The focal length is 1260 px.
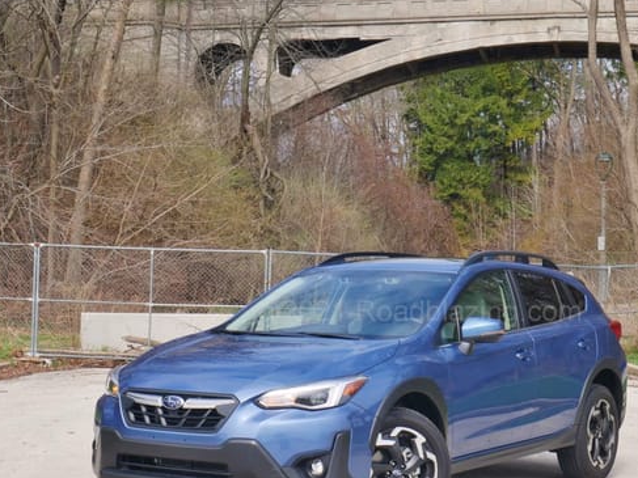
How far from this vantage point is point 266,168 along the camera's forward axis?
1520 inches

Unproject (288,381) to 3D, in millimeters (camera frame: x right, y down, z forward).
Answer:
(-167, 793, 6979)

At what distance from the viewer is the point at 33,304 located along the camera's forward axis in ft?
68.8

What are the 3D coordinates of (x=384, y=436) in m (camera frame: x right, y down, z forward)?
(0.38, 1.14, 7.21)

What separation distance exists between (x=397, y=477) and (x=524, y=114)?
68.4m

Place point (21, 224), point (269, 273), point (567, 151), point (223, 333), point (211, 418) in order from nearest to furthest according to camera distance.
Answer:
point (211, 418) → point (223, 333) → point (269, 273) → point (21, 224) → point (567, 151)

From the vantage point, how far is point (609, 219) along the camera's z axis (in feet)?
154

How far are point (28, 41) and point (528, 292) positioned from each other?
998 inches

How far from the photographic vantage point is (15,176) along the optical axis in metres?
30.4

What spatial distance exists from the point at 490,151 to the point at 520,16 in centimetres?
2716

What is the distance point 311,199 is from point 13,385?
83.9 feet

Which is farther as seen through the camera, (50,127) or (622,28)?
(622,28)

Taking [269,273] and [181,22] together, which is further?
[181,22]

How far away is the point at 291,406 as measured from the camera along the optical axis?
6897 millimetres

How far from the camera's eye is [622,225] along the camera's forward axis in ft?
152

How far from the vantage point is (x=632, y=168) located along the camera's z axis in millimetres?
36664

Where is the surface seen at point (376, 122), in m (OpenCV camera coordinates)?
(3.39, -6.84, 74.05)

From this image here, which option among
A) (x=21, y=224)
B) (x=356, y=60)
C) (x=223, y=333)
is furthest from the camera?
(x=356, y=60)

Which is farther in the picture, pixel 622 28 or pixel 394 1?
pixel 394 1

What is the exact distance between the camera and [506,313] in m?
8.88

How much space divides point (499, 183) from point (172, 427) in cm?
7001

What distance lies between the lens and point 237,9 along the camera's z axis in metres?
38.6

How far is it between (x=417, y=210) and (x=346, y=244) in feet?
76.4
